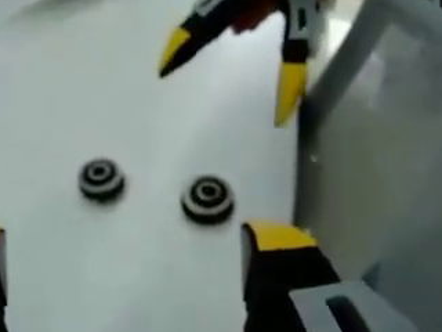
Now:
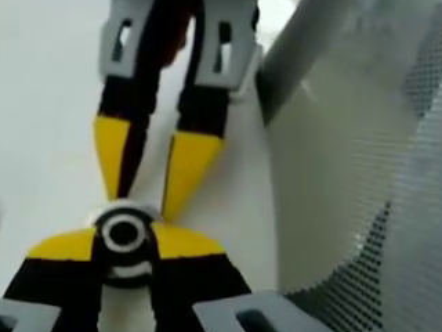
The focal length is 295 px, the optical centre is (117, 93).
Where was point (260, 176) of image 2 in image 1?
[290, 173]
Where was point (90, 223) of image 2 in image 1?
[189, 186]
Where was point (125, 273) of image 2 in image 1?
[206, 212]
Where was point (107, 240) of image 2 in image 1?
[198, 194]
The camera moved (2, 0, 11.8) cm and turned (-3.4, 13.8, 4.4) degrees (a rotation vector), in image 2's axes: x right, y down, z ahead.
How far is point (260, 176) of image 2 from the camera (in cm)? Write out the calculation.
Match in image 1: (290, 173)
Lens distortion: too large to triangulate
Estimated depth: about 16.0 cm
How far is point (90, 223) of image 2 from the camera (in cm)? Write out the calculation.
Match in image 1: (189, 186)
Lens distortion: too large to triangulate
Estimated depth: about 13.0 cm
